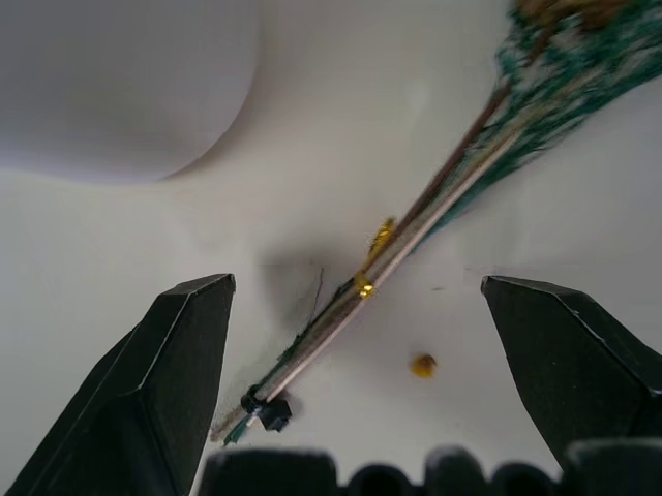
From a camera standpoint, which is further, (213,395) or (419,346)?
(419,346)

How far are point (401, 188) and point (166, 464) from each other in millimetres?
87

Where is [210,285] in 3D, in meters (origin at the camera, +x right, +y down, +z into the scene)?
(-0.025, 0.008, 0.087)

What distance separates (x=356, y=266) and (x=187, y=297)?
5.6 cm

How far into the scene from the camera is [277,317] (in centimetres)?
12.4

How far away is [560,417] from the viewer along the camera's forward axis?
74 millimetres

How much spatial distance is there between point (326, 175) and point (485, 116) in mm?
46

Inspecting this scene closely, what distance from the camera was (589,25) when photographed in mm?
90

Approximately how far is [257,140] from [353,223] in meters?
0.04

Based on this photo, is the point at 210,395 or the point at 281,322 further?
the point at 281,322

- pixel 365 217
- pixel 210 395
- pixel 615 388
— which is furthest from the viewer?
pixel 365 217

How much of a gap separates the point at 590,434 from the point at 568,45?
8.2 cm

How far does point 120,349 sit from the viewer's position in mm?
64

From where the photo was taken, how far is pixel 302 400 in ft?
0.41

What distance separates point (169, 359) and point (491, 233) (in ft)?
0.29

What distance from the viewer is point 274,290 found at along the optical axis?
12.4cm

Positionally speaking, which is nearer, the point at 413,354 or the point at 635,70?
the point at 635,70

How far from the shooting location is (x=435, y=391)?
0.397 ft

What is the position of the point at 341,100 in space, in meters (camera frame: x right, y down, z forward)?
(0.005, -0.043, 0.118)

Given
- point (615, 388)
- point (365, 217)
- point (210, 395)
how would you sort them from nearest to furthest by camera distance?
point (615, 388), point (210, 395), point (365, 217)

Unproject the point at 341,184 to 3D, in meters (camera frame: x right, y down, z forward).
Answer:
(0.005, -0.018, 0.119)

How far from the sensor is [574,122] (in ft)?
0.33

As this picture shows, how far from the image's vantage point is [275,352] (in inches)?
4.92
